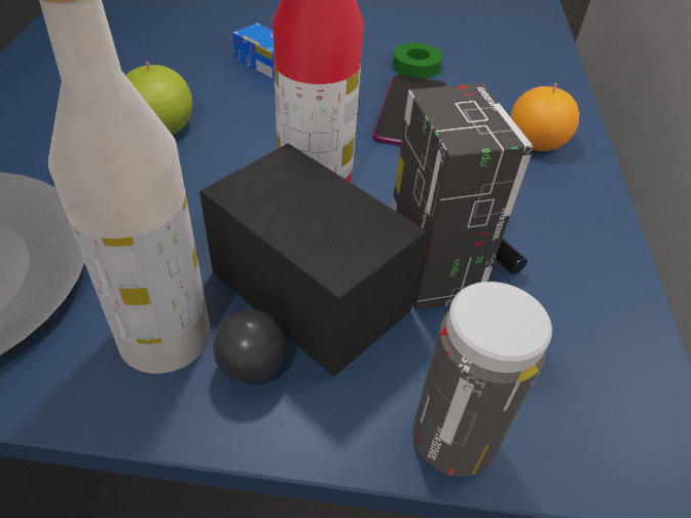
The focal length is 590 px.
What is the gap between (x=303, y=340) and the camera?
47.4 centimetres

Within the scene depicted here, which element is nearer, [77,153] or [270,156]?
[77,153]

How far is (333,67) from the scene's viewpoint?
484mm

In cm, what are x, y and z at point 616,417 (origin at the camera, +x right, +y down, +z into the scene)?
(20.7, 12.1, 46.1)

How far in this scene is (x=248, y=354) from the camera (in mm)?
424

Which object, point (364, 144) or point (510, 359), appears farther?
point (364, 144)

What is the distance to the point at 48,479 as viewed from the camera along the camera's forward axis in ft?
3.51

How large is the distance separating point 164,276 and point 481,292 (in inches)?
8.13

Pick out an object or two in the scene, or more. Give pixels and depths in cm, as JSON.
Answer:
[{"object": "ball", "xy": [250, 345], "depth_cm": 42.5}, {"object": "box", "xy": [313, 253], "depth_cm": 42.8}]

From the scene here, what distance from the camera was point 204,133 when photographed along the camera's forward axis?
692 mm

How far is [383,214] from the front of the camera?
0.46 metres

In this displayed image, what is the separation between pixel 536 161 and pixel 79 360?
1.707 feet

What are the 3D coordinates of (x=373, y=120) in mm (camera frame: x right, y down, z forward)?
(34, -170, 727)

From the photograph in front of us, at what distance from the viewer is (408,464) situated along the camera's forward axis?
0.42 meters

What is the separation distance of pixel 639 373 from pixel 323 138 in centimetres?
33.0

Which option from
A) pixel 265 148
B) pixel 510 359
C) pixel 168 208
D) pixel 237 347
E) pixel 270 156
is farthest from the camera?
pixel 265 148

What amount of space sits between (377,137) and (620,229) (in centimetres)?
27.7

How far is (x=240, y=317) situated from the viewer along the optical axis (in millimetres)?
438
